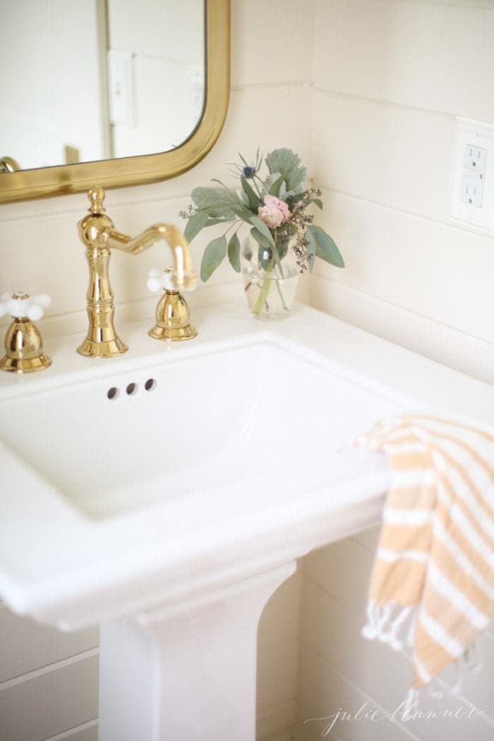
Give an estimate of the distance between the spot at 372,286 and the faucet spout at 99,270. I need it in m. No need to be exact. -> 0.40 meters
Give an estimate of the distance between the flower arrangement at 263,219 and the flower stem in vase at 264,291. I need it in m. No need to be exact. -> 0.11 meters
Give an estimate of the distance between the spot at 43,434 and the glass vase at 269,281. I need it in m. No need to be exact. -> 0.38 meters
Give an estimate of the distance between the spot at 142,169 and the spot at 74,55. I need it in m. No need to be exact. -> 0.17 meters
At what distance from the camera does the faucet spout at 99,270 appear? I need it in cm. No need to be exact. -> 179 centimeters
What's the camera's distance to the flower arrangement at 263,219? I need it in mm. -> 1847 millimeters
